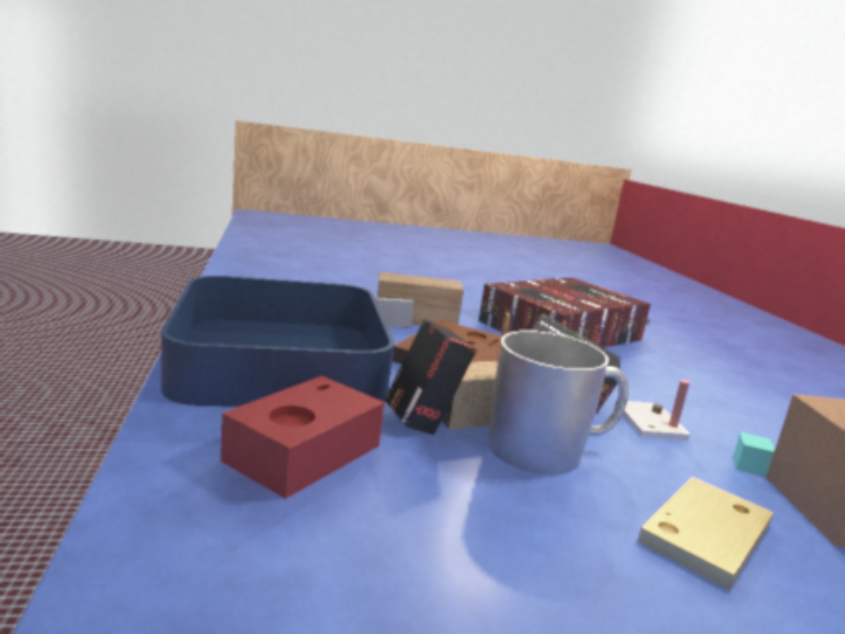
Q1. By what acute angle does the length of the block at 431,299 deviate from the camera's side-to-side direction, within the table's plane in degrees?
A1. approx. 2 deg

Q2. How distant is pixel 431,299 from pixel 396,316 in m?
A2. approx. 0.06 metres

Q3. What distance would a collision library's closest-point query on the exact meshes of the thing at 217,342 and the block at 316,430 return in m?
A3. approx. 0.02 metres

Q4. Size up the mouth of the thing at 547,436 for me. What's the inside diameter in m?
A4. approx. 0.10 metres

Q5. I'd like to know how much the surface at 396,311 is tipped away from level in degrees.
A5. approx. 90 deg

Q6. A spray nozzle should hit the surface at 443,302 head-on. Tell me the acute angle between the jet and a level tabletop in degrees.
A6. approx. 0 deg

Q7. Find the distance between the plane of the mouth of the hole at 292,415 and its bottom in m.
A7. approx. 0.01 metres

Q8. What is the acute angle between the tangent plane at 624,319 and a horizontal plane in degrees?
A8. approx. 90 deg

